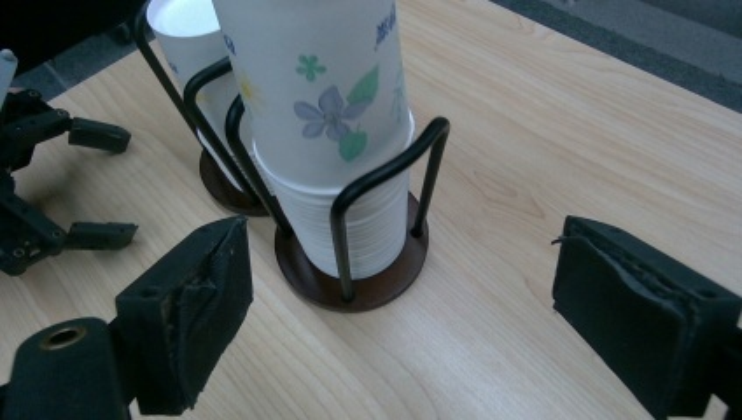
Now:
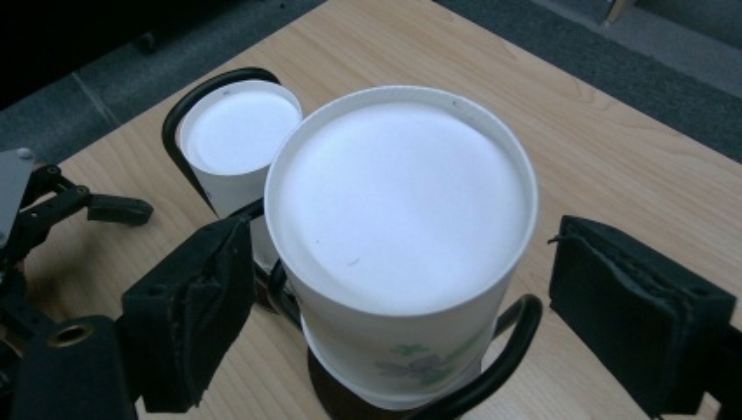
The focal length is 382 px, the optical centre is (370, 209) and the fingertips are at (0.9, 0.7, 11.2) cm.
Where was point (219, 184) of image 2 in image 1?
[182, 48]
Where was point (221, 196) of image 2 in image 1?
[184, 61]
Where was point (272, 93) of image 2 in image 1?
out of view
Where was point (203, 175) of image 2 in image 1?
[168, 41]
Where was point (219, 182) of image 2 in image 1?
[182, 47]
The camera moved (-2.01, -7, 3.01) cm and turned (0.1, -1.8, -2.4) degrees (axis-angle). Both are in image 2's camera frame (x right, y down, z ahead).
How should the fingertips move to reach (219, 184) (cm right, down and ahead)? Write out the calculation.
Match in image 1: (182, 48)
Lens distortion: small
Corrected for the turn = (182, 48) rotated by (-0.1, 1.8, 2.4) degrees = (204, 44)
Shift in y = 44 - 184 = -140 px
Pixels from centre = 44 - 209 = -165 px
Depth = (focal length * move down - pixels from centre * move ahead) / shift = (382 * (-7) - (-165) * 3.01) / (-140) = (-2674 - (-496.65)) / (-140) = -2177.35 / (-140) = 15.6 cm
Right of the camera = (x - centre x) * depth / focal length = (219 - 370) * 15.6 / 382 = -6.2 cm
Down from the camera = (y - centre y) * depth / focal length = (184 - 209) * 15.6 / 382 = -1.0 cm
Offset = (right, down, depth) - fingertips = (-6.2, -1.0, 15.6) - (0.9, 0.7, 11.2) = (-7.1, -1.7, 4.4) cm
Between the fingers? no
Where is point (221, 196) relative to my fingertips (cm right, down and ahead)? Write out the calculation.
Match in image 1: (184, 61)
Lens distortion: small
Corrected for the turn = (184, 61) rotated by (-0.1, 1.8, 2.4) degrees = (205, 57)
Shift in y = 57 - 196 = -139 px
Pixels from centre = 57 - 209 = -152 px
Depth = (focal length * move down - pixels from centre * move ahead) / shift = (382 * (-7) - (-152) * 3.01) / (-139) = (-2674 - (-457.52)) / (-139) = -2216.48 / (-139) = 15.9 cm
Right of the camera = (x - centre x) * depth / focal length = (221 - 370) * 15.9 / 382 = -6.2 cm
Down from the camera = (y - centre y) * depth / focal length = (196 - 209) * 15.9 / 382 = -0.5 cm
Offset = (right, down, depth) - fingertips = (-6.2, -0.5, 15.9) - (0.9, 0.7, 11.2) = (-7.1, -1.2, 4.7) cm
Between the fingers? no
